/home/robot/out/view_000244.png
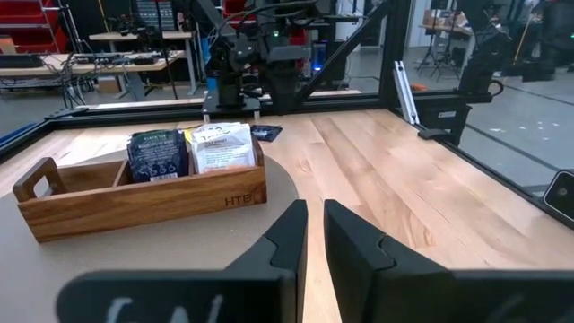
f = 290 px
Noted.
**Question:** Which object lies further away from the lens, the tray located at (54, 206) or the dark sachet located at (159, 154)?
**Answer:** The dark sachet.

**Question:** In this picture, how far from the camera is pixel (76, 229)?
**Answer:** Approximately 297 mm.

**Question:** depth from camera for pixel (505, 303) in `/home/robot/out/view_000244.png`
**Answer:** Approximately 36 mm.

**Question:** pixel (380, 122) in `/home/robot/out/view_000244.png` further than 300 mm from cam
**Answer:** Yes.

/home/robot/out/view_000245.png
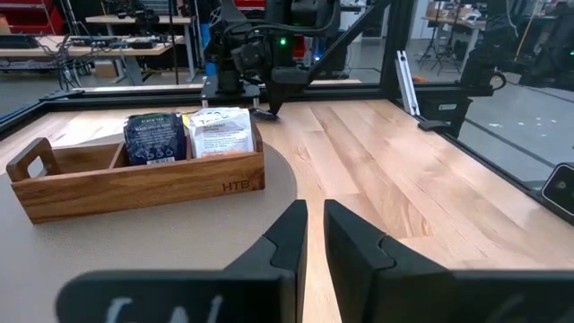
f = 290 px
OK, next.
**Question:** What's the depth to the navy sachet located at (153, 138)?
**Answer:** Approximately 338 mm.

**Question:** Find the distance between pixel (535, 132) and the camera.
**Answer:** Approximately 2602 mm.

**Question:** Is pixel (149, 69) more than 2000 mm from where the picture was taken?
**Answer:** Yes.

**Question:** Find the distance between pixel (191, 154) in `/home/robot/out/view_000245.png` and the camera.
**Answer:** Approximately 329 mm.

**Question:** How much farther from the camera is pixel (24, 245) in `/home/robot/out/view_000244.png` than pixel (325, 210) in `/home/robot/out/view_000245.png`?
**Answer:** 189 mm.

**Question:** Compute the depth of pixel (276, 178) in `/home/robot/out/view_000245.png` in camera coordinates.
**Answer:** Approximately 370 mm.

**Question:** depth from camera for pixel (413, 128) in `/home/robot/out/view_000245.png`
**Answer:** Approximately 527 mm.

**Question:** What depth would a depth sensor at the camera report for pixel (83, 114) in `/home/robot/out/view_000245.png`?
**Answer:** Approximately 564 mm.

